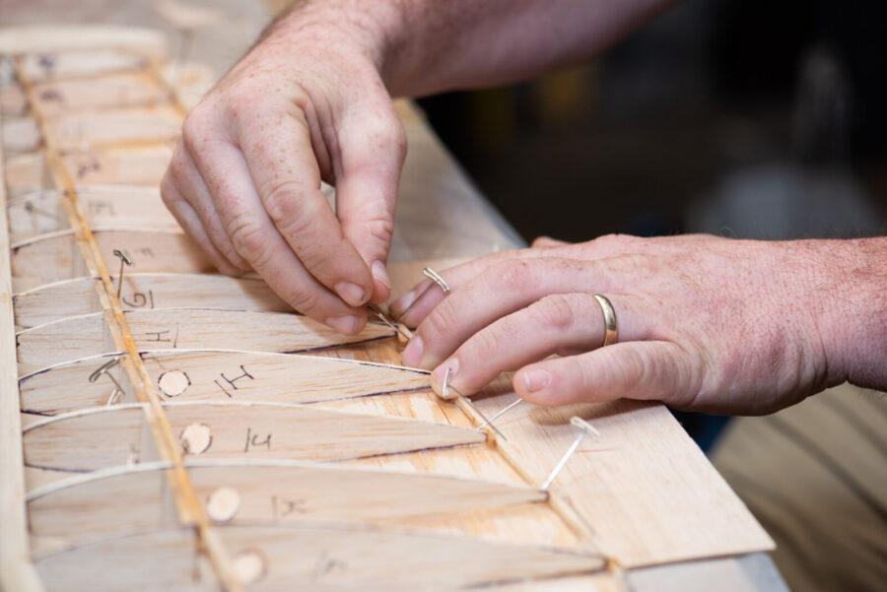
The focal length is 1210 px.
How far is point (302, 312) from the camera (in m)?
0.47
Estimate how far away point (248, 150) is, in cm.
45.4
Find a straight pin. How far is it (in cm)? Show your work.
Location: (572, 448)
Opposite edges: (543, 491), (588, 423)
Size in the image = sqrt((588 - 543)^2 + (491 - 423)^2) = 82 px
True size: about 2.7 cm
Distance from the camera = focal length * true size / size in the image = 1210 * 2.7 / 82 = 39.8 cm
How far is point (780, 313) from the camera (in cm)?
45.1
